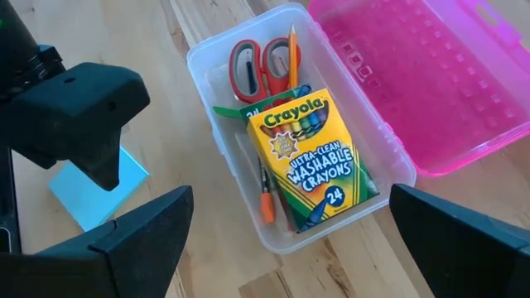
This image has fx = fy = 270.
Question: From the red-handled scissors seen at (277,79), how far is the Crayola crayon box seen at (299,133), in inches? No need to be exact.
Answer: about 3 inches

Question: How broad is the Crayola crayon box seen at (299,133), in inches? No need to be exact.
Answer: about 3 inches

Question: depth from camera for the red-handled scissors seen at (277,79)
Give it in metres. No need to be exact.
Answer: about 0.26 metres

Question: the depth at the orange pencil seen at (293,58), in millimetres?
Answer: about 262 millimetres

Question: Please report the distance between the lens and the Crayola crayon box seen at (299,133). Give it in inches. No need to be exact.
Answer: about 8 inches

